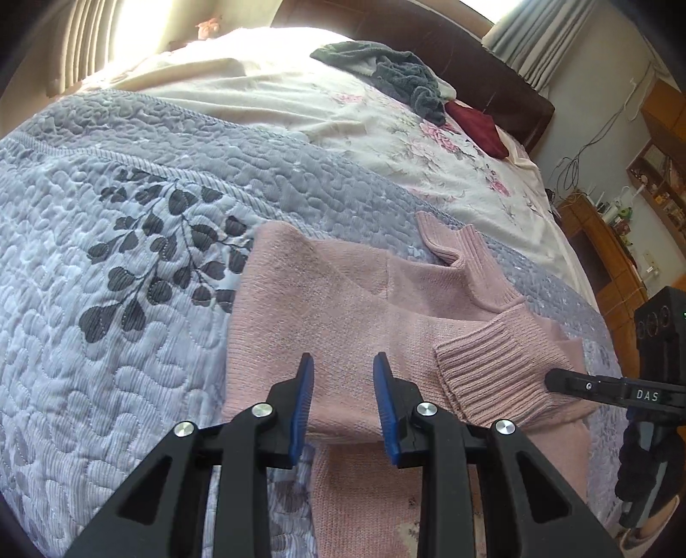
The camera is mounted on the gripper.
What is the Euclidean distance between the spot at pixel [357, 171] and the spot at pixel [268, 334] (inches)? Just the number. 11.2
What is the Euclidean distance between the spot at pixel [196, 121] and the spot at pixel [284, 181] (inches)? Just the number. 7.2
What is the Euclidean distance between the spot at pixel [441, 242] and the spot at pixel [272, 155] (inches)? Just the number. 10.1
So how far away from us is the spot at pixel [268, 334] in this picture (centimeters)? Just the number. 14.5
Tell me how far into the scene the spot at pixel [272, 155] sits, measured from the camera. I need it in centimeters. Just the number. 26.9
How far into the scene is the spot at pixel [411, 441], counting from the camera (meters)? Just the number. 0.070
